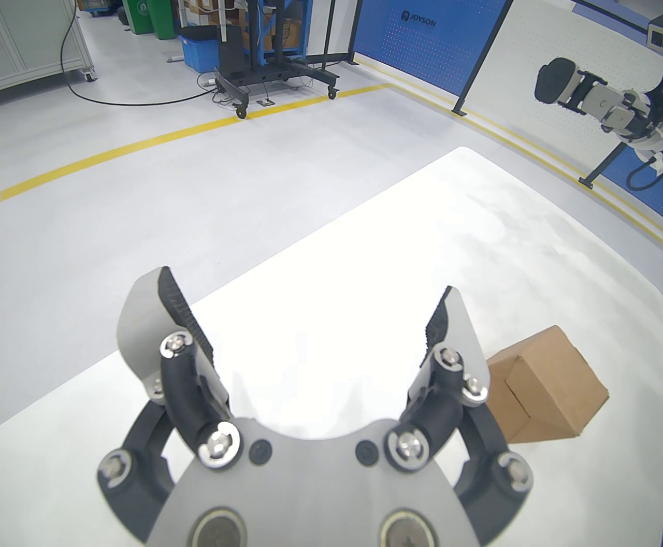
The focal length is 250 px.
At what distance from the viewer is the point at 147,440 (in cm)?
7.1

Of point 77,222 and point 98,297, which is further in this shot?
point 77,222

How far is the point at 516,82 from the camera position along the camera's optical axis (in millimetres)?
2135

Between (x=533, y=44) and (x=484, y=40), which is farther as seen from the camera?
(x=484, y=40)

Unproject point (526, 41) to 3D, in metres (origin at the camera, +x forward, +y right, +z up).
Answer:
(1.918, 1.844, 2.073)

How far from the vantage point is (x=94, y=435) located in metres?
0.191

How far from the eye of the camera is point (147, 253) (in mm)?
1018

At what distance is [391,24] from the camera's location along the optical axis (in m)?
2.608

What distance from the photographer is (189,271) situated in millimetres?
1006

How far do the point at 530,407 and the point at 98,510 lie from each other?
378 millimetres

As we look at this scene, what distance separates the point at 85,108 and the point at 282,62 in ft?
5.171

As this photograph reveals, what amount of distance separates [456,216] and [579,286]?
25.8cm

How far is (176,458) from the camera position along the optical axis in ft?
0.622

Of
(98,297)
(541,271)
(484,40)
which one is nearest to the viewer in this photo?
(541,271)

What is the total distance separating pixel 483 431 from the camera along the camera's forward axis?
0.240 feet

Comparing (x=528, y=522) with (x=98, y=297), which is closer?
(x=528, y=522)

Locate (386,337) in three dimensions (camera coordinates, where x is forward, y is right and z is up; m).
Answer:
(0.295, 0.083, -0.072)

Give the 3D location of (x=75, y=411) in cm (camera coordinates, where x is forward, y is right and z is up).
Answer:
(19.9, -21.0, -11.6)

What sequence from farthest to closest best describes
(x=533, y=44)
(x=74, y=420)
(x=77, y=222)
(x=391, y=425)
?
(x=533, y=44) → (x=77, y=222) → (x=74, y=420) → (x=391, y=425)

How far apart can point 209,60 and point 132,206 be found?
78.91 inches

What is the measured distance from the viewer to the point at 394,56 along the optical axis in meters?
2.775

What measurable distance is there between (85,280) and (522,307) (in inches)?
51.85

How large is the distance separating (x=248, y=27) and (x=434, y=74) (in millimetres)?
2018
